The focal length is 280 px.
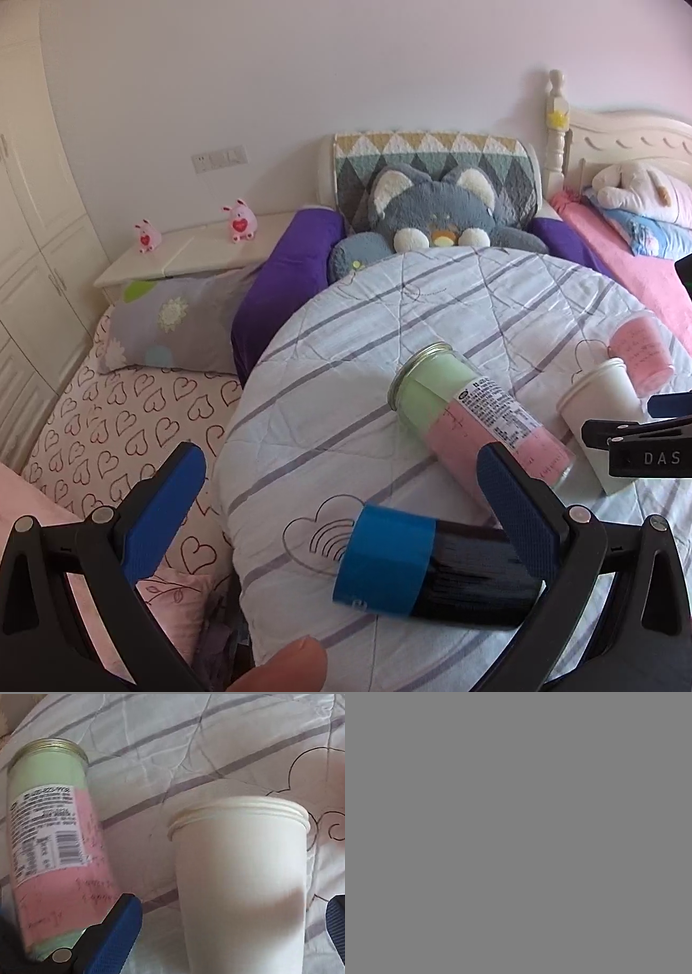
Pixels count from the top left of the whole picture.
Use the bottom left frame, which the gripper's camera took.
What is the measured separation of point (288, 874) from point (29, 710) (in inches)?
44.46

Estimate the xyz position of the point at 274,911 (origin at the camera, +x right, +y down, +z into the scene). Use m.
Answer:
(0.041, 0.033, 0.108)

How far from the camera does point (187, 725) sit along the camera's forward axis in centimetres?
22.2

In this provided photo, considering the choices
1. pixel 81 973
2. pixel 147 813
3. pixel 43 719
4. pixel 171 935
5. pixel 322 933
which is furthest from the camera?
pixel 43 719

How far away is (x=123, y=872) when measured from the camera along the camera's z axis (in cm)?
18.9

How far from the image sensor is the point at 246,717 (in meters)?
0.211

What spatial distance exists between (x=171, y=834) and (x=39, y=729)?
0.774 feet

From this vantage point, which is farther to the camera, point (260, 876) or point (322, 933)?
point (322, 933)

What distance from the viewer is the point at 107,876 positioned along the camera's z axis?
153mm

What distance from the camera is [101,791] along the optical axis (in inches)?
8.58

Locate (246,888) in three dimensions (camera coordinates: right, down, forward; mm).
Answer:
(30, 22, 110)

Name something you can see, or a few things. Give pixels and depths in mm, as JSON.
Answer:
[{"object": "white paper cup", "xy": [240, 905], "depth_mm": 110}]

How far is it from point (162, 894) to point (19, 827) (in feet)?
0.319

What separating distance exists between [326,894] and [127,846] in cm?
13.5

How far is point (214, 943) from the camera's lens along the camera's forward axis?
0.113 metres

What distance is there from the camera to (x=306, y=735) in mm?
190

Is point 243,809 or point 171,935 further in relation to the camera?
point 171,935

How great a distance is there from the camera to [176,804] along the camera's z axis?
0.197 meters
